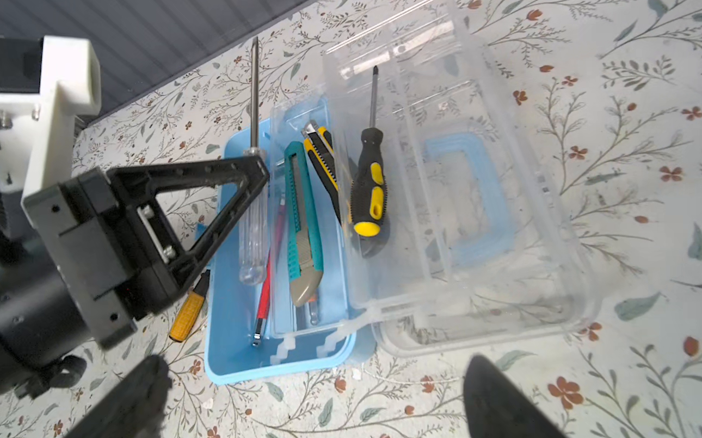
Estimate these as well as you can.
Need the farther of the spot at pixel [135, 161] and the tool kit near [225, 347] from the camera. the spot at pixel [135, 161]
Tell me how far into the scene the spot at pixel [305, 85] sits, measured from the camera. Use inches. ~20.9in
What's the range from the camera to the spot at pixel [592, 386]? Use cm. ~29.3cm
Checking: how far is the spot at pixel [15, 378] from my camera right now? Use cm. ~15.1cm
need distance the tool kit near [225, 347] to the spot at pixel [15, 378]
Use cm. ~23.0cm
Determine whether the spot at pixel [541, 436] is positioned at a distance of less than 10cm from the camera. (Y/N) Y
